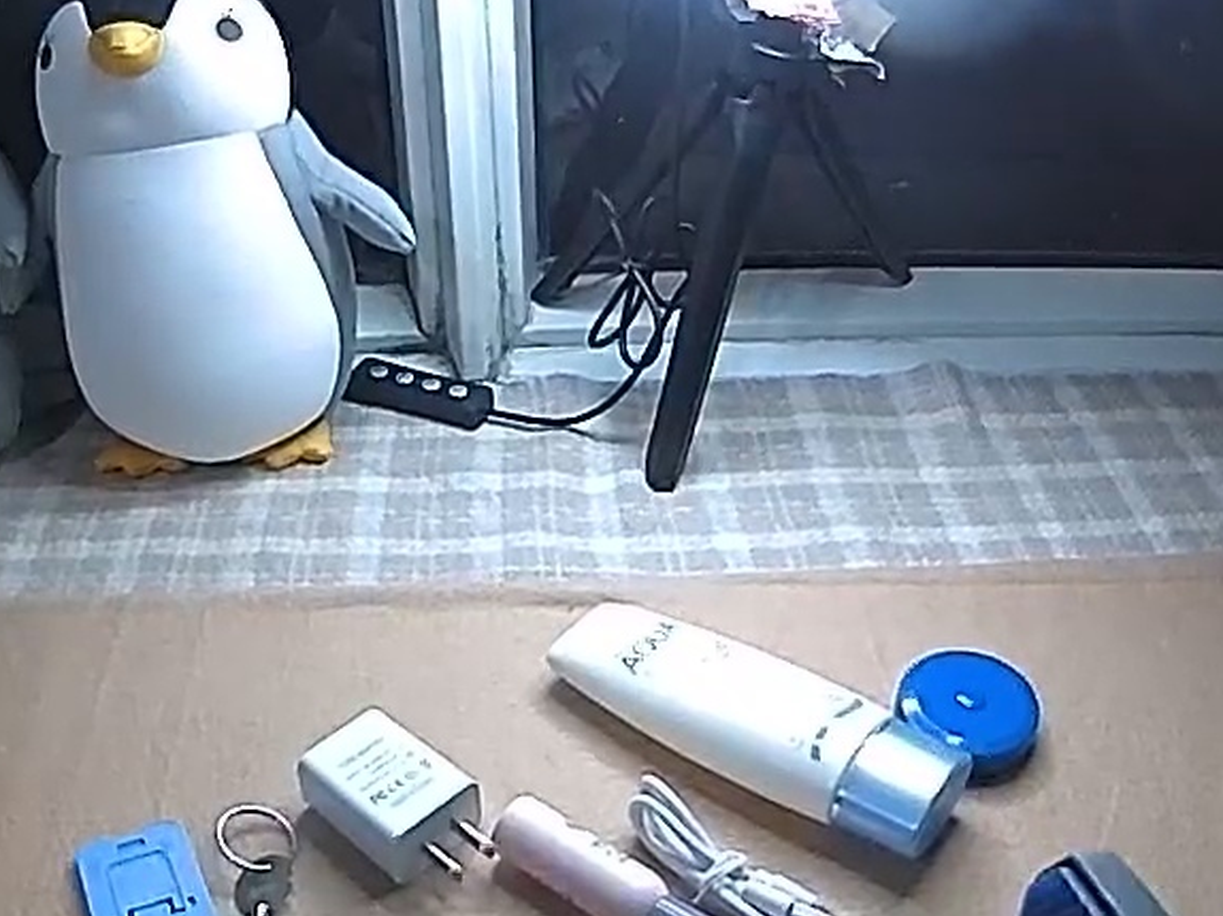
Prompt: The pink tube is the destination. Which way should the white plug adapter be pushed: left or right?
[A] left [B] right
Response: B

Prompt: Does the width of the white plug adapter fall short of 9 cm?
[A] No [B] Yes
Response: B

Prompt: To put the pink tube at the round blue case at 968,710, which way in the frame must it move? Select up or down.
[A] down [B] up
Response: B

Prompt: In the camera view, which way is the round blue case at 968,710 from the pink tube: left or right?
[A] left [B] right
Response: B

